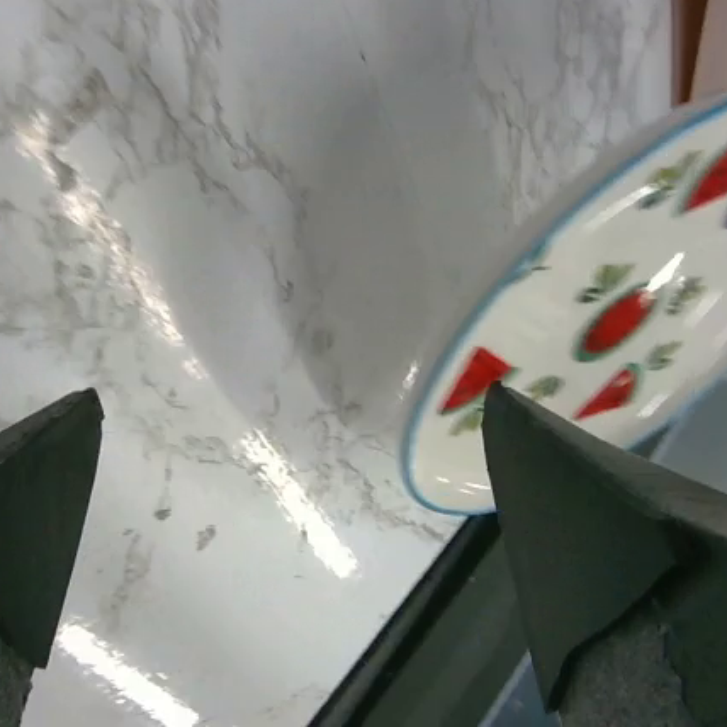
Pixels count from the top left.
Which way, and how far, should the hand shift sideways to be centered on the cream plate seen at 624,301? 0.13 metres to the right
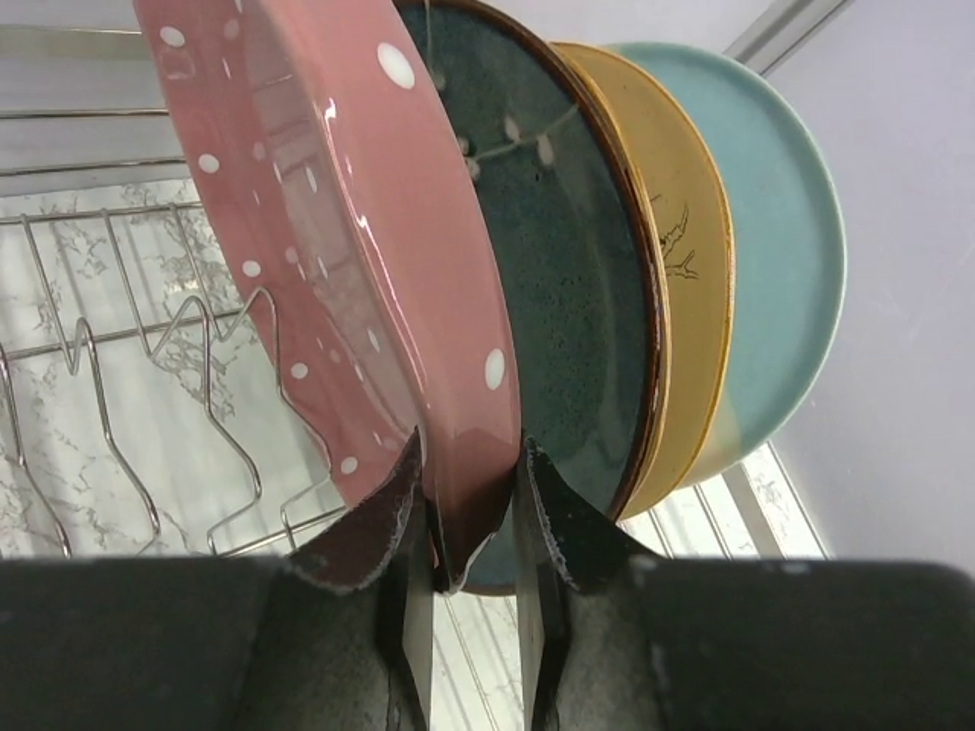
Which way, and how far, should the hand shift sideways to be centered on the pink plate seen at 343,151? 0.02 metres to the left
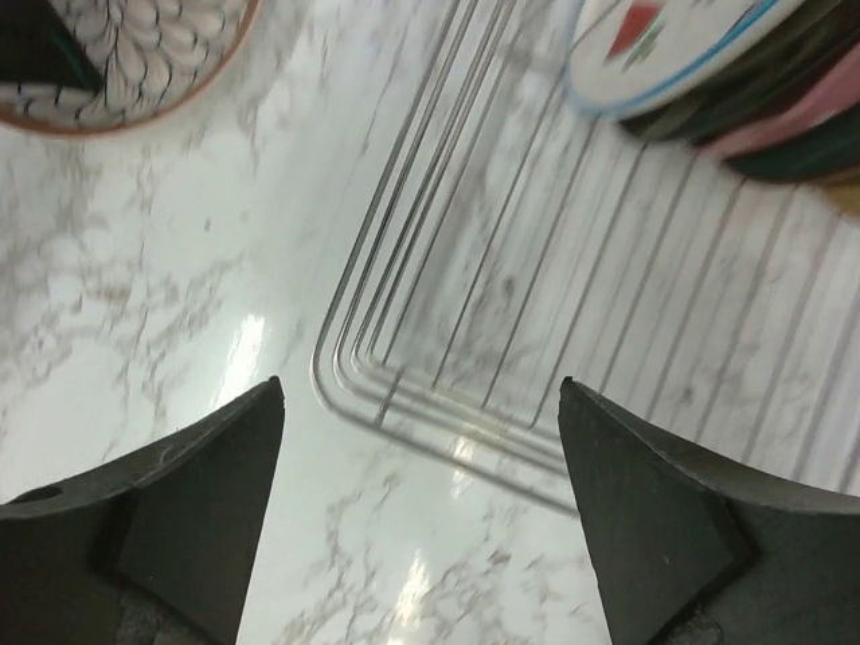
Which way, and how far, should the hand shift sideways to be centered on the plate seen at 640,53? 0.11 metres to the right
